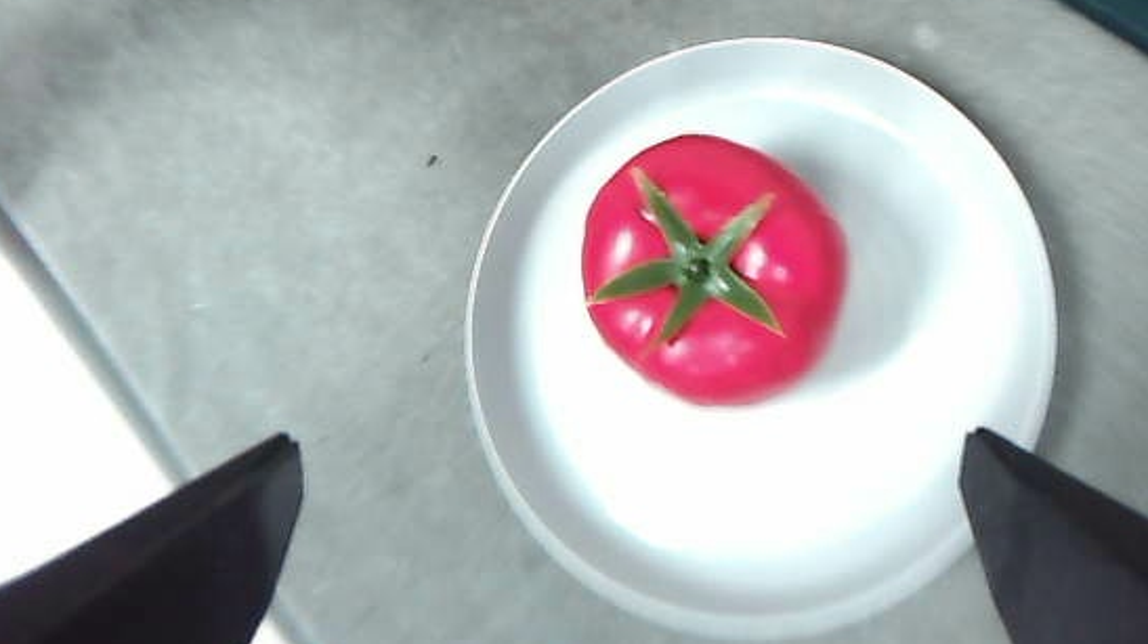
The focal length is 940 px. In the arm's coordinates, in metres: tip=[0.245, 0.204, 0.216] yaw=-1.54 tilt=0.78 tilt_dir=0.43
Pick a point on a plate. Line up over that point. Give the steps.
Plate: pixel (888, 489)
Going straight down, the gripper lands at: (842, 523)
Offset right in the image ≈ 0.014 m
Offset up in the image ≈ 0.011 m
Image right, in the arm's axes = (cos(yaw), sin(yaw)) = (cos(-1.54), sin(-1.54)) = (0.031, -1.000)
Image up, in the arm's axes = (-sin(yaw), cos(yaw)) = (1.000, 0.031)
Move = offset right × image right + offset up × image up = 0.014 × (0.031, -1.000) + 0.011 × (1.000, 0.031) = (0.011, -0.014) m
New position = tip + move = (0.245, 0.204) + (0.011, -0.014) = (0.256, 0.190) m
Length of the move = √(0.011² + (-0.014)²) = 0.018 m
Lined up already (within 0.02 m)? 0.018 < 0.02, so yes
